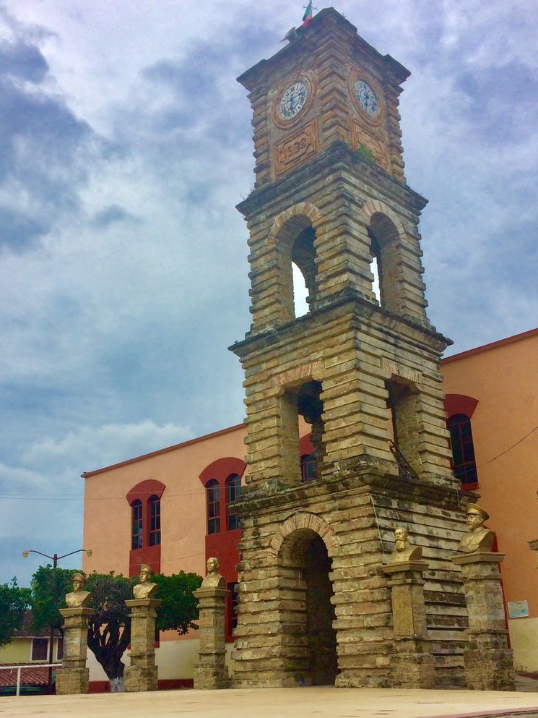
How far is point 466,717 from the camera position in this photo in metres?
6.74

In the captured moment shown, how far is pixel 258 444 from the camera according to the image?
22.5 metres

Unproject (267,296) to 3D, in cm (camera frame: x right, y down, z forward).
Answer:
(-5, -190, 2401)

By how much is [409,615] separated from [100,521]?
858 inches

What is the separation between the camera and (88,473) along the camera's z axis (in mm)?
37049

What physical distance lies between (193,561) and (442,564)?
1349 cm

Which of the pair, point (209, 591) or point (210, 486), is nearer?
point (209, 591)

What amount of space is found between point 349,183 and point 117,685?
2012 centimetres

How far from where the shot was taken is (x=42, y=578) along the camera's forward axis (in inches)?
1249

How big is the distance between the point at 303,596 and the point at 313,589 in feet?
2.98

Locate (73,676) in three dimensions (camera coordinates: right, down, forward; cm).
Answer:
(-523, 847, 2041)

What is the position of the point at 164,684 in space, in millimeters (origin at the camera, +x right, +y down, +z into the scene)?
(-4091, 12717, 30023)

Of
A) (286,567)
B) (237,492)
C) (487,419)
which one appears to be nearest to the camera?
(286,567)

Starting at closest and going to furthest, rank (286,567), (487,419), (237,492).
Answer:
(286,567) < (487,419) < (237,492)

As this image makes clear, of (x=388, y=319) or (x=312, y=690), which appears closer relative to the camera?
(x=312, y=690)

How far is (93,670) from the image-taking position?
32556mm

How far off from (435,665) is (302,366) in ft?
27.7

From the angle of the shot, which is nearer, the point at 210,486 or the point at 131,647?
the point at 131,647

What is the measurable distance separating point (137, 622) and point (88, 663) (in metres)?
14.0

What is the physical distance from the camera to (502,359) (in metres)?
25.1

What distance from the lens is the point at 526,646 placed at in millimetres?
22020

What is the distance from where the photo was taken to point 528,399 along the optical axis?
24.2 metres

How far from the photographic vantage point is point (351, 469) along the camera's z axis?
19385 mm
